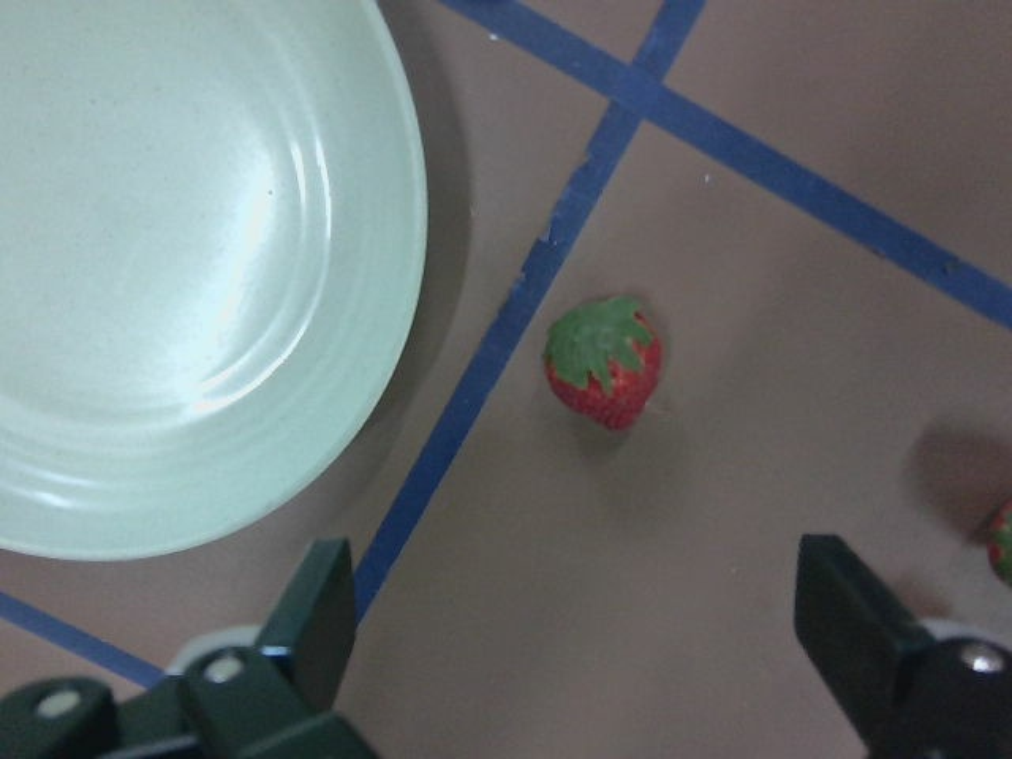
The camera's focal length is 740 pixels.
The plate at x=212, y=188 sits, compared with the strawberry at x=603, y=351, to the left in the photo.
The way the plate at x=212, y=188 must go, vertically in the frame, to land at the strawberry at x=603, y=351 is down.
